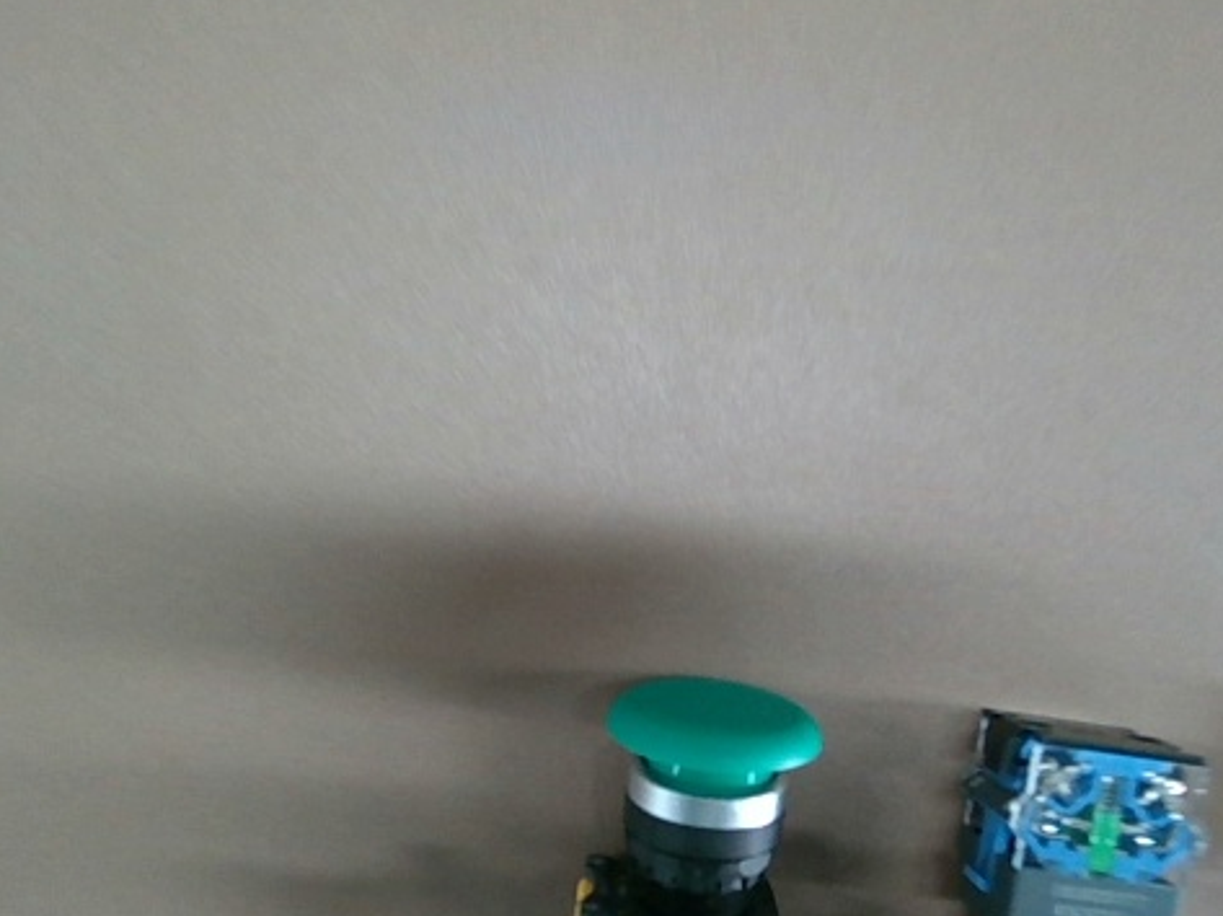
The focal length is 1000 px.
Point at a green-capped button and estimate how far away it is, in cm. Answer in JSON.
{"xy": [714, 738], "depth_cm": 17.2}
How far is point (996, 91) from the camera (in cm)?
18.9
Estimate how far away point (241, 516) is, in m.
0.19
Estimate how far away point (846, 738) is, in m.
0.20
